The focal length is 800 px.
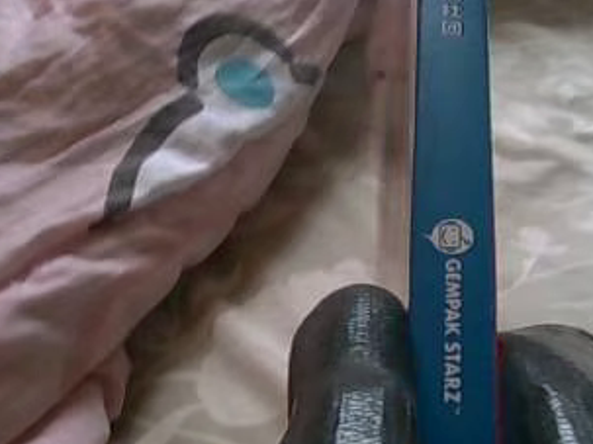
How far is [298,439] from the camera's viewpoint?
0.223 ft

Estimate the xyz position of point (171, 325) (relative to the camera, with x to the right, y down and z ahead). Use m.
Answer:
(-0.050, 0.042, 0.322)

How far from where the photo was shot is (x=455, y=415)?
78mm

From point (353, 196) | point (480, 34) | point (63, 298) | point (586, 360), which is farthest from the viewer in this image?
point (353, 196)

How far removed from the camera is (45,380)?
0.863 ft

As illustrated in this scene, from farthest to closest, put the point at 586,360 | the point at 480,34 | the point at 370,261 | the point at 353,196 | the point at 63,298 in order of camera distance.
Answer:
the point at 353,196
the point at 370,261
the point at 63,298
the point at 480,34
the point at 586,360

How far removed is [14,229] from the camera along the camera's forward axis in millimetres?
284

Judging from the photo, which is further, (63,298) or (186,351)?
(186,351)

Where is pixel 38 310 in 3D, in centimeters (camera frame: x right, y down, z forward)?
(-8.4, 2.9, 26.6)

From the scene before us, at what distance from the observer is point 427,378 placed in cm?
8.0

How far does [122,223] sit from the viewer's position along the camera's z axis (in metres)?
0.30

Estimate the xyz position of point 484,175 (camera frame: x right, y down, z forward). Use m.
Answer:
(0.023, -0.006, 0.094)

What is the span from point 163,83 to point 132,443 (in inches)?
5.73

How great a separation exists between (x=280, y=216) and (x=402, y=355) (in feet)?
0.96

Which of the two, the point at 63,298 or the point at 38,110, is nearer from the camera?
the point at 63,298

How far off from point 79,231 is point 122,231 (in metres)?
0.01

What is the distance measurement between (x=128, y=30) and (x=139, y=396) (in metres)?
0.15

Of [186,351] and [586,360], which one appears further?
[186,351]

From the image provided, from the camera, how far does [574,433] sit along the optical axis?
0.214ft

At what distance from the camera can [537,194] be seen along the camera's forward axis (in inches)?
14.86

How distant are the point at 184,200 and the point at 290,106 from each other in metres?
0.07

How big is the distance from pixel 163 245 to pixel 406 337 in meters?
0.23

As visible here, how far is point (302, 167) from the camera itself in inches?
15.62
